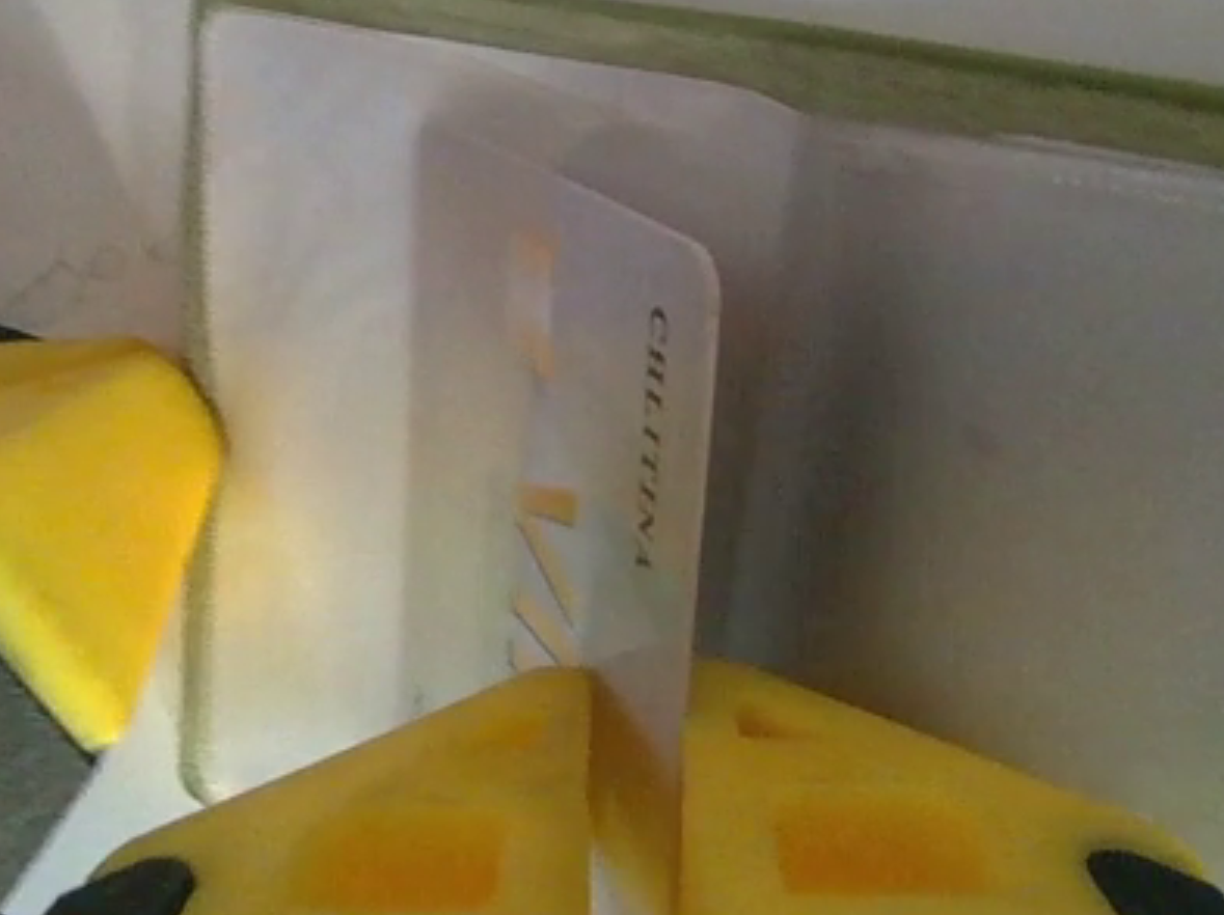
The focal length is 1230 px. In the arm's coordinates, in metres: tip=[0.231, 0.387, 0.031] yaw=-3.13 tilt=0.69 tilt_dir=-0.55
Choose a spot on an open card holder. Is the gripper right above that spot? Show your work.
Open card holder: pixel (1104, 421)
Going straight down, the gripper lands at: (728, 661)
Offset right in the picture: about 0.030 m
Offset up in the picture: about 0.025 m
Picture right, in the arm's axes = (cos(yaw), sin(yaw)) = (cos(-3.13), sin(-3.13)) = (-1.000, -0.012)
Picture up, in the arm's axes = (-sin(yaw), cos(yaw)) = (0.012, -1.000)
Move = offset right * picture right + offset up * picture up = 0.030 * (-1.000, -0.012) + 0.025 * (0.012, -1.000) = (-0.030, -0.025) m
New position = tip + move = (0.231, 0.387) + (-0.030, -0.025) = (0.201, 0.362) m
Distance to move = sqrt((-0.030)^2 + (-0.025)^2) = 0.039 m
Lined up (within 0.02 m)? 0.039 >= 0.02, so no
